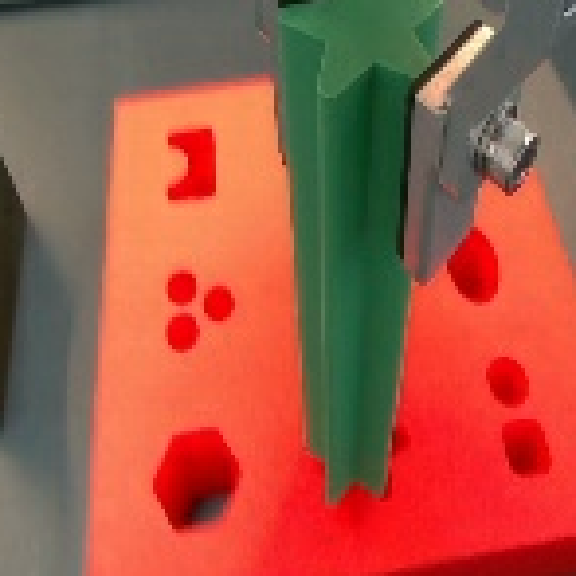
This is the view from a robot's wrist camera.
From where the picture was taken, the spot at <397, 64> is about 118 millimetres away.
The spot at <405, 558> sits 233 millimetres from the camera.
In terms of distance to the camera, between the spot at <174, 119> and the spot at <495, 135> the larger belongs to the spot at <174, 119>.
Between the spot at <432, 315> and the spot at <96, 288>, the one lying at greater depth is the spot at <96, 288>.
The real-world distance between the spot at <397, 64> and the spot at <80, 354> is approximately 271 millimetres.
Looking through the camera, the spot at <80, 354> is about 345 millimetres away.
